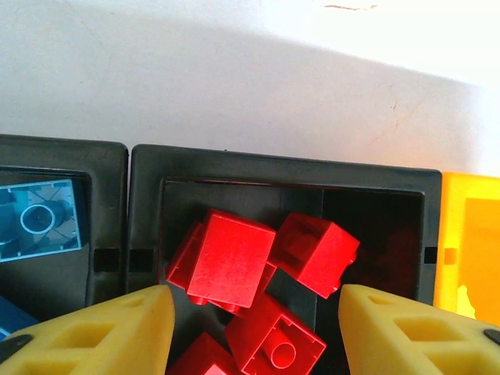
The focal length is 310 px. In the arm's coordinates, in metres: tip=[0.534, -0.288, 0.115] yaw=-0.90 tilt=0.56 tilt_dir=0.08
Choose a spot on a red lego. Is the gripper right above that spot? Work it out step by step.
Red lego: at (313, 249)
Where the gripper would land: (221, 266)
Offset right in the image ≈ 0.042 m
Offset up in the image ≈ 0.006 m
Image right, in the arm's axes = (cos(yaw), sin(yaw)) = (cos(-0.90), sin(-0.90)) = (0.622, -0.783)
Image up, in the arm's axes = (-sin(yaw), cos(yaw)) = (0.783, 0.622)
Move = offset right × image right + offset up × image up = 0.042 × (0.622, -0.783) + 0.006 × (0.783, 0.622) = (0.031, -0.029) m
Target = tip + move = (0.534, -0.288) + (0.031, -0.029) = (0.565, -0.317) m
Distance to move = √(0.031² + (-0.029)²) = 0.042 m
Lined up (within 0.02 m)? 0.042 ≥ 0.02, so no
